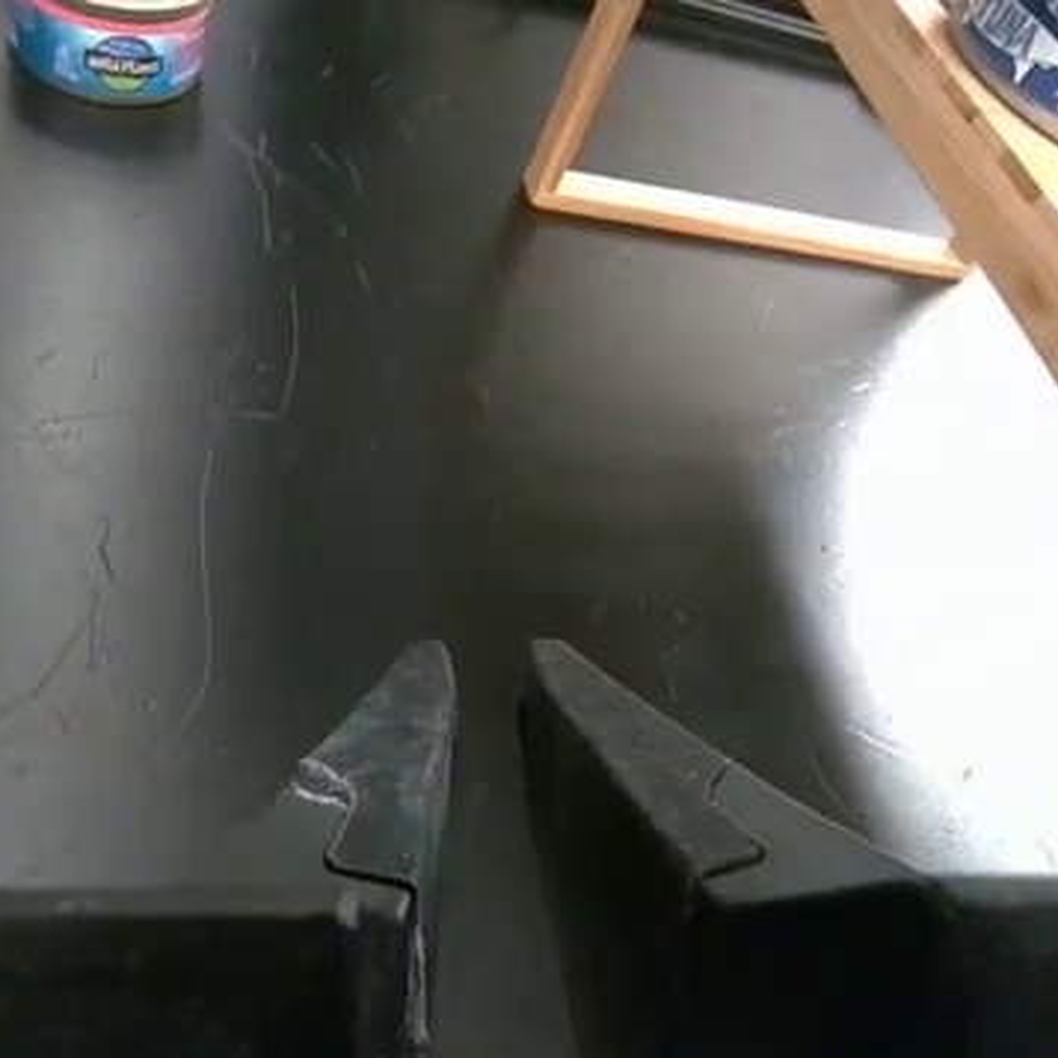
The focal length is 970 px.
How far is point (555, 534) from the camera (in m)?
0.326
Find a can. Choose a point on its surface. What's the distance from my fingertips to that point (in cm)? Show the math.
Where the fingertips would meet: pixel (506, 692), depth ≈ 10.9 cm
Can: pixel (117, 54), depth ≈ 37.5 cm
Ahead = object depth − fingertip depth = 37.5 − 10.9 = 26.6 cm
Right of the fingertips ≈ -12.6 cm
Down from the fingertips ≈ -20.3 cm
Distance = √(ahead² + right² + down²) = √(26.6² + (-12.6)² + (-20.3)²) = 35.8 cm
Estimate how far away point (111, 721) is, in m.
0.247
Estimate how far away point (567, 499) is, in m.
0.337
